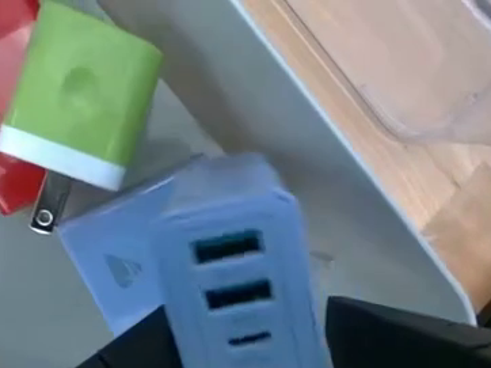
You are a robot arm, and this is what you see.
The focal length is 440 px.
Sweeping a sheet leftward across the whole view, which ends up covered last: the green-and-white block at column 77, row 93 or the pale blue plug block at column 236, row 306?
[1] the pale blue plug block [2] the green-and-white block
2
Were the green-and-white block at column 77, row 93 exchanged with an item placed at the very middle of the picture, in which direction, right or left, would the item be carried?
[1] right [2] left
2
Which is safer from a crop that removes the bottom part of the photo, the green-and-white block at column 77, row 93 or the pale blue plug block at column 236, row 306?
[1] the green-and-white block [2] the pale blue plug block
1
